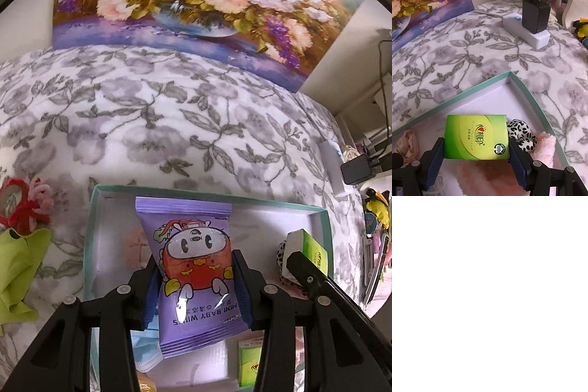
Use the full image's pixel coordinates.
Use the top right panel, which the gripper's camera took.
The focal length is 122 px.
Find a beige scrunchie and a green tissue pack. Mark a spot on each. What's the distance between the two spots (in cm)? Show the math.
Beige scrunchie: at (407, 144), depth ≈ 17.3 cm
Green tissue pack: at (476, 137), depth ≈ 11.4 cm
Offset in the image plane ≈ 11.7 cm
Depth offset = 17.3 - 11.4 = 5.9 cm
Total distance = √(offset in the image plane² + depth offset²) = √(11.7² + 5.9²) = 13.1 cm
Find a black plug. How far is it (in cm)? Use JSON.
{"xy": [531, 21], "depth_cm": 16.9}
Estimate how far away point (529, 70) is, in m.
0.197
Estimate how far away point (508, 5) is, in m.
0.293
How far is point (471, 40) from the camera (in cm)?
25.4
